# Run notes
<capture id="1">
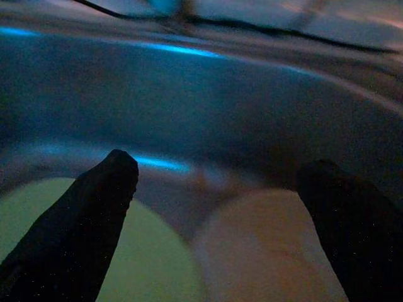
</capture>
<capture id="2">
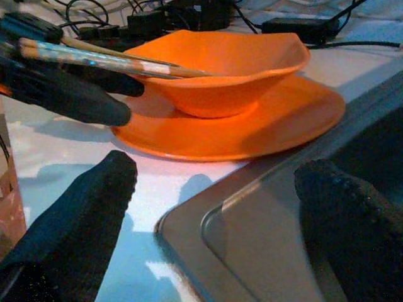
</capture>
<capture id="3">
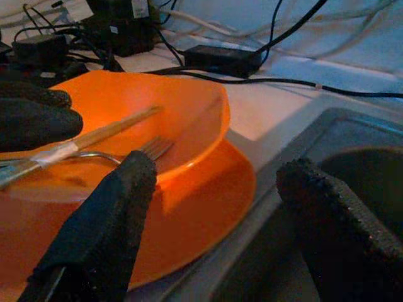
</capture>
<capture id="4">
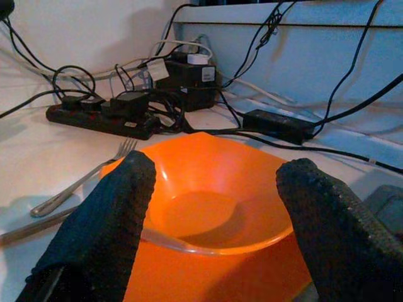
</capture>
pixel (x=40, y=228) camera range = 24.9 cm
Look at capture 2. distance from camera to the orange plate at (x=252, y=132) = 22.7 cm
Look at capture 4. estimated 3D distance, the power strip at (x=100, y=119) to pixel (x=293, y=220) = 46.9 cm
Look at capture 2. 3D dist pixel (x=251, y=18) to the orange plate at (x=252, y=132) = 45.9 cm
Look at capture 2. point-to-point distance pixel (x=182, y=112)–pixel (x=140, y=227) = 14.0 cm
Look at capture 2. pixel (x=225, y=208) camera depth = 16.8 cm
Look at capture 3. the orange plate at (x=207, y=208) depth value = 18.4 cm
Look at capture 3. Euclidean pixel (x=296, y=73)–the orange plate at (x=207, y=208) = 30.9 cm
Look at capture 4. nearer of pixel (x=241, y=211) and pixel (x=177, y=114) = pixel (x=241, y=211)
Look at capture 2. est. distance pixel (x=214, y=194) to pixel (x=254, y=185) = 3.0 cm
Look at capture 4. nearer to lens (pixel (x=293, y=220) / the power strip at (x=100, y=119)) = pixel (x=293, y=220)
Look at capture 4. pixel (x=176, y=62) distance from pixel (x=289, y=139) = 33.2 cm
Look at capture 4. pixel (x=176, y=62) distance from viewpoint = 61.9 cm
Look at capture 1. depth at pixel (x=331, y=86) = 24.7 cm
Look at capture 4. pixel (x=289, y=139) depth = 46.8 cm
